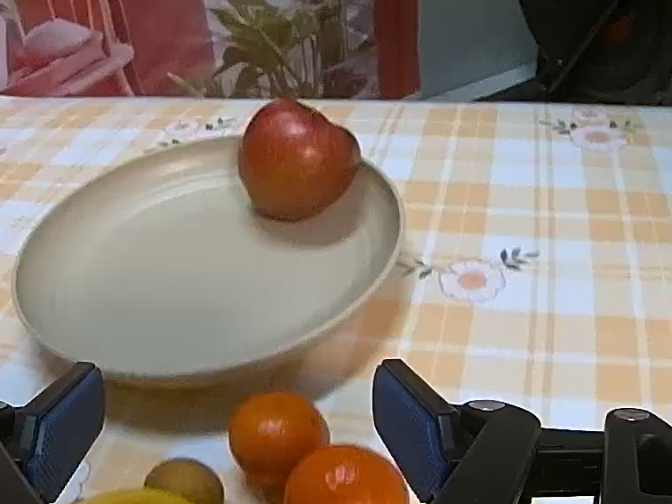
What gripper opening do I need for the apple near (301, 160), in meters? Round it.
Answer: 0.06 meters
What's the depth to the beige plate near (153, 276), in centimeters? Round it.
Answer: 34 centimeters
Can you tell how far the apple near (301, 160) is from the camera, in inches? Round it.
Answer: 13 inches
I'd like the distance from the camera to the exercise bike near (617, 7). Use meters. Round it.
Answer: 1.10 meters
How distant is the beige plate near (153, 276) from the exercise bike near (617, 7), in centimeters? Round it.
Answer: 118 centimeters
